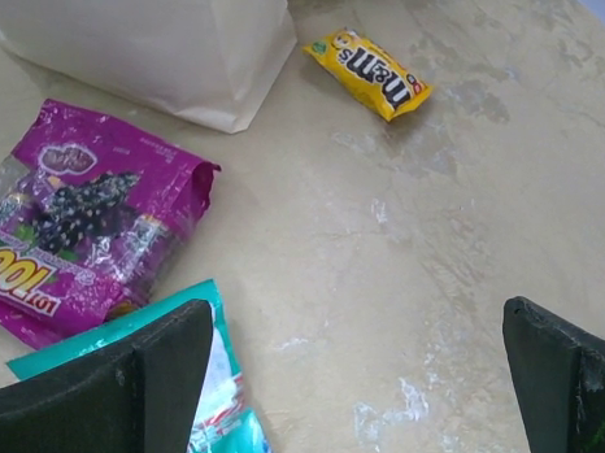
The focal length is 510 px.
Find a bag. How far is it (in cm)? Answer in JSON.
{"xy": [64, 243], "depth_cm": 35.0}
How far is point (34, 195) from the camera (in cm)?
36.5
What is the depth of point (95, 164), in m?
0.37
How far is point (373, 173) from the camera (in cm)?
45.6
